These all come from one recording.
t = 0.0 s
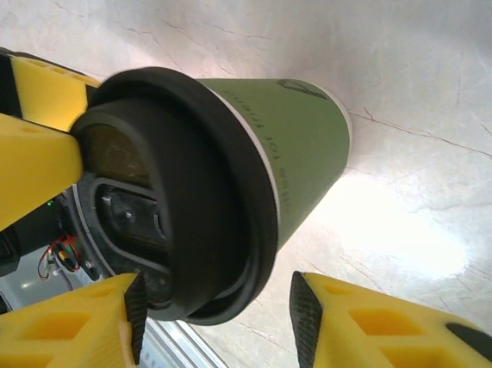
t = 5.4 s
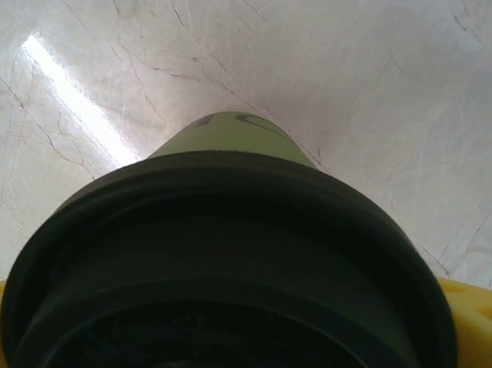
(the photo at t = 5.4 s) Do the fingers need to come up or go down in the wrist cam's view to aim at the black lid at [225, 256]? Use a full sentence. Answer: Going by the hand-eye camera, the hand must shift toward the black lid at [225, 256] up.
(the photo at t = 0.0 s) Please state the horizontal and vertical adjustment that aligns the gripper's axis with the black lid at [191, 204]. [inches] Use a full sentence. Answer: The end effector points straight at the black lid at [191, 204] after shifting 0.3 inches to the left and 1.0 inches up.
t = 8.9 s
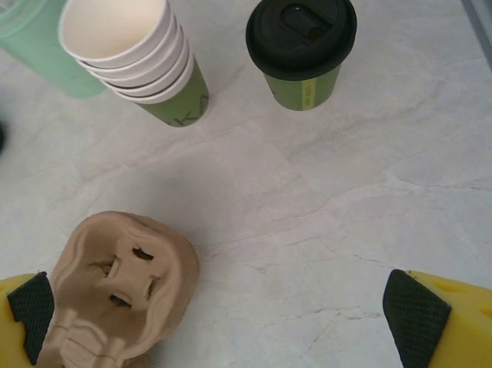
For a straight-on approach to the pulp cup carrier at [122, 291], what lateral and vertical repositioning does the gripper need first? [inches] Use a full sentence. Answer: Getting the TCP in line with the pulp cup carrier at [122, 291] takes 3.4 inches to the left and 6.7 inches down.
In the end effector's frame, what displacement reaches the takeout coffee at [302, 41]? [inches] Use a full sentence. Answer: From the current fingertip position, the takeout coffee at [302, 41] is reached by moving 2.7 inches to the right, 1.6 inches up and 8.2 inches forward.
